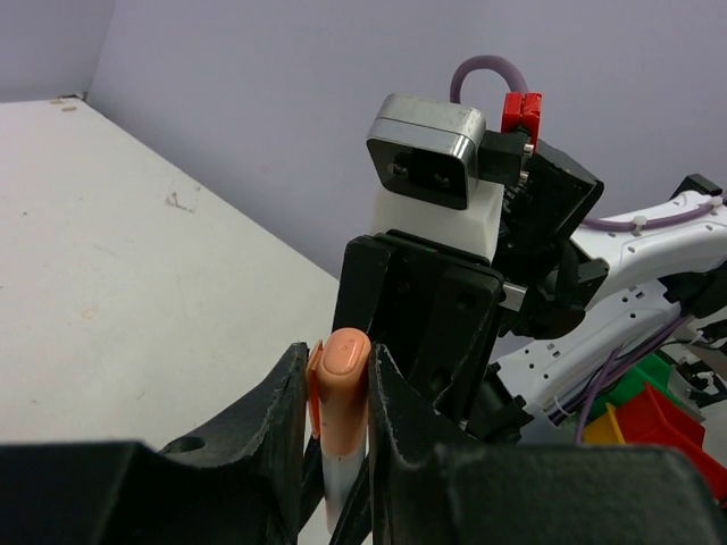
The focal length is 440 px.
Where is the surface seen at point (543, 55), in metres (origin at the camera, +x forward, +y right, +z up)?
(0.629, 0.248, 0.317)

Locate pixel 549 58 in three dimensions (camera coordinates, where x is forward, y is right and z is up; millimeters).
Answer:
(629, 256, 312)

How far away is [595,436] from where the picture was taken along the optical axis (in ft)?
2.699

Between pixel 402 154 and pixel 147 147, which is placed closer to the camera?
pixel 402 154

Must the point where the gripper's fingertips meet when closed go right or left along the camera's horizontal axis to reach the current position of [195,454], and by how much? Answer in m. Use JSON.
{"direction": "left", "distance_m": 0.018}

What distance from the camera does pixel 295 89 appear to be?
71.7 cm

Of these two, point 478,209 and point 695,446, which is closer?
point 478,209

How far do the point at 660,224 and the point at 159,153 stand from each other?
787 millimetres

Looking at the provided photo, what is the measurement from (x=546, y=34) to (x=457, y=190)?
0.581 metres

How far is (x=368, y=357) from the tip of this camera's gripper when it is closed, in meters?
0.018

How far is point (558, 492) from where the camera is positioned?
3.1cm

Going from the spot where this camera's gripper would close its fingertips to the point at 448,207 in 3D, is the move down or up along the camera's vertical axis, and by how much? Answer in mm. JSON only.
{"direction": "up", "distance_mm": 54}

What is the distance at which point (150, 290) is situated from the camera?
0.516 metres

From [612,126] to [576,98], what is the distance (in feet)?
0.227

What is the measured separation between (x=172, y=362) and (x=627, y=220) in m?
0.454

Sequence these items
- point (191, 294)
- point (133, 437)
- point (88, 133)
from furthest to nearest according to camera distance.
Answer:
point (88, 133) → point (191, 294) → point (133, 437)

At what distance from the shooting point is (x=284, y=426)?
0.091 metres

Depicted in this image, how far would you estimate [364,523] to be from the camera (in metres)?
0.165

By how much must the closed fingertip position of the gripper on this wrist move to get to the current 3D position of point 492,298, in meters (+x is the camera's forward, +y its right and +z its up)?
(0.021, 0.055, 0.016)

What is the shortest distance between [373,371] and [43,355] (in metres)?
0.401

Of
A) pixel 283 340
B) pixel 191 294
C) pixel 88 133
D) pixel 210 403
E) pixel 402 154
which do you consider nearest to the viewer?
pixel 402 154

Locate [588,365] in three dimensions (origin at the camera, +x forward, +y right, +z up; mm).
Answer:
(475, 236, -96)

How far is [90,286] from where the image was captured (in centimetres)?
47.1

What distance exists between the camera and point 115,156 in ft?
2.202

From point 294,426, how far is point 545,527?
8.3 cm

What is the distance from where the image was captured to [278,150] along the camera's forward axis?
763 millimetres

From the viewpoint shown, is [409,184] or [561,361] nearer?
[409,184]
